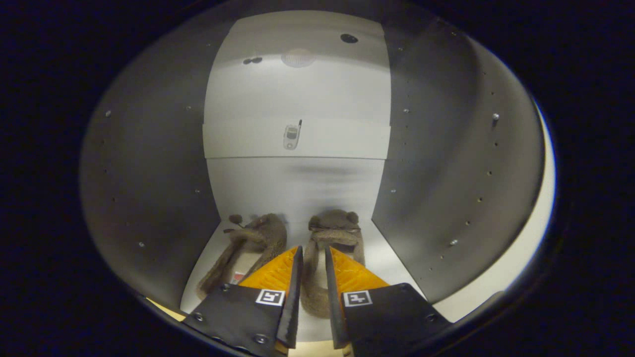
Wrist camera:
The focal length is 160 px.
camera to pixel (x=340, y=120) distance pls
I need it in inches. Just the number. 10.1
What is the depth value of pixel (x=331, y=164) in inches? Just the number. 11.2
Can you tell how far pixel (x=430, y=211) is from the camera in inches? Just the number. 6.8
